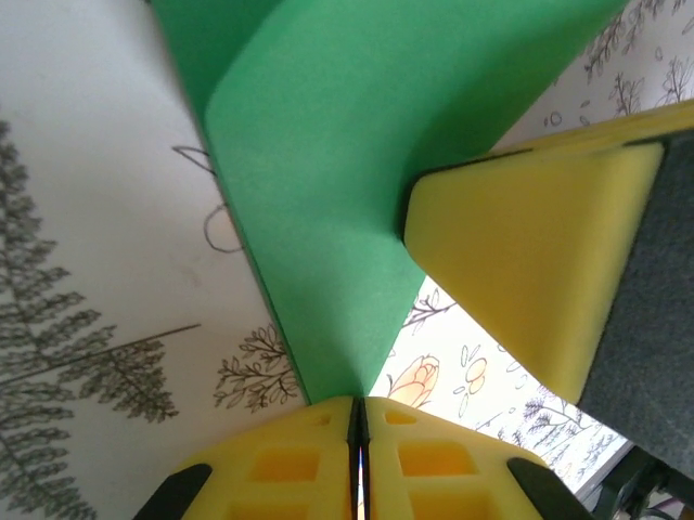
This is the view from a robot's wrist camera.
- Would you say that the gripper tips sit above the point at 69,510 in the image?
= yes
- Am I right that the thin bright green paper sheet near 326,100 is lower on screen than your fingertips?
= no
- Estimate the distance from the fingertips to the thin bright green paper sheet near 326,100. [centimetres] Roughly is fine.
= 7
